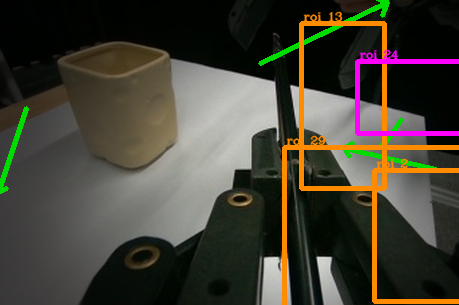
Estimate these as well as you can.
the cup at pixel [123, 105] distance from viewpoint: 265 mm.
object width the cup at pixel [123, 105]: 100 mm.
